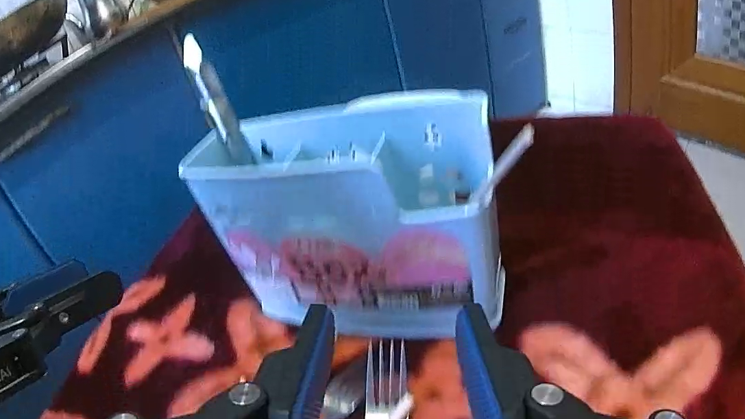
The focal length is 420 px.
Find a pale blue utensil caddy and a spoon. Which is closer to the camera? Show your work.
Pale blue utensil caddy: at (351, 241), depth: about 23.6 cm
Spoon: at (217, 101), depth: about 27.3 cm
Comparison: 23.6 < 27.3
Closer: pale blue utensil caddy
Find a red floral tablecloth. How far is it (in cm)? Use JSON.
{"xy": [618, 228], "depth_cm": 31.2}
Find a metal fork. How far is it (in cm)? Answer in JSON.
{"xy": [385, 392], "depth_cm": 24.0}
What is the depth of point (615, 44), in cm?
127.2
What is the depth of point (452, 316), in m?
0.266
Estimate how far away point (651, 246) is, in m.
0.287
